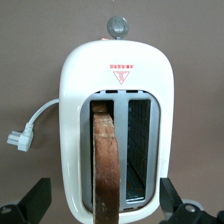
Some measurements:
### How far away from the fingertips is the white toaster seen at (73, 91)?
around 3.5 in

